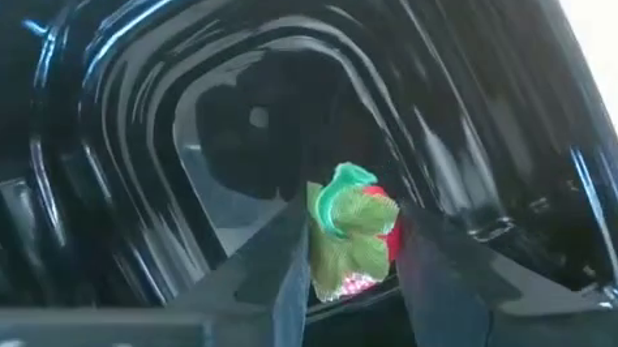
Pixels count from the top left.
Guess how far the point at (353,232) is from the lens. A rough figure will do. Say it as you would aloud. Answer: nine centimetres
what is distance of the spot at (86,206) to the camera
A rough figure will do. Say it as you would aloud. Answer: fourteen centimetres
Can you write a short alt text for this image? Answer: A gripper's dark fingers close around a small green and red fabric-like item over a shiny black surface.
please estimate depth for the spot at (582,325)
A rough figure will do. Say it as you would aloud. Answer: four centimetres
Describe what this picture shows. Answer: Seen from above, two dark gripper fingers are at a small, leafy-looking green item with red and teal parts, against a glossy black molded surface.
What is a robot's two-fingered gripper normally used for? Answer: Grasping and holding objects
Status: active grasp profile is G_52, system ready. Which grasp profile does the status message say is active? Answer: The active grasp profile is G_52.
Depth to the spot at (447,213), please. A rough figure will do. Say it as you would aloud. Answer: fourteen centimetres
